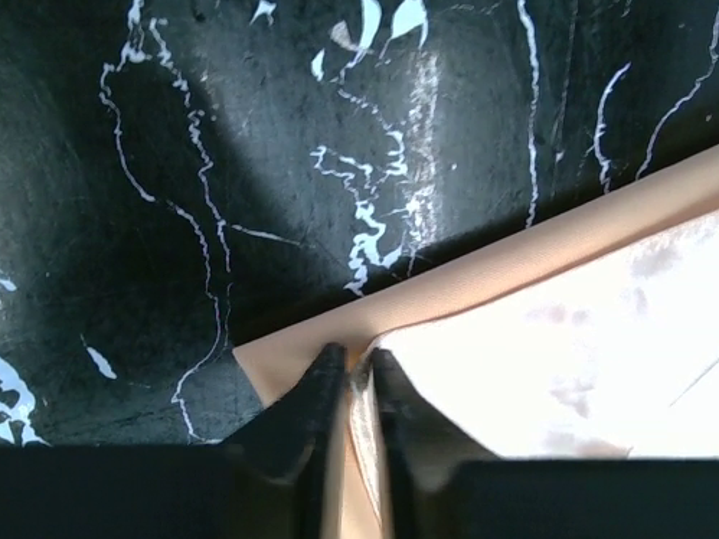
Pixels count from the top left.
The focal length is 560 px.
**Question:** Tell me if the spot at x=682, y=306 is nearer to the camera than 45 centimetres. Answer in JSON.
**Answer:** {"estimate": true}

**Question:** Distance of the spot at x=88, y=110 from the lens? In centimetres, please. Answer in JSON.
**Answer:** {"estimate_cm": 11.2}

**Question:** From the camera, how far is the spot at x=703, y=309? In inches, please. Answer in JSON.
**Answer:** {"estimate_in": 8.1}

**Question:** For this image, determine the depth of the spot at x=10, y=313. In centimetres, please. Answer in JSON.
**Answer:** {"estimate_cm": 12.1}

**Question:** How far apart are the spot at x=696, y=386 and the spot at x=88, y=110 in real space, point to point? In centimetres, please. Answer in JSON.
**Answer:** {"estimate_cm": 24.6}

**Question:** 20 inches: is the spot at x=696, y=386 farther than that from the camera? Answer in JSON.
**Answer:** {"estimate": false}

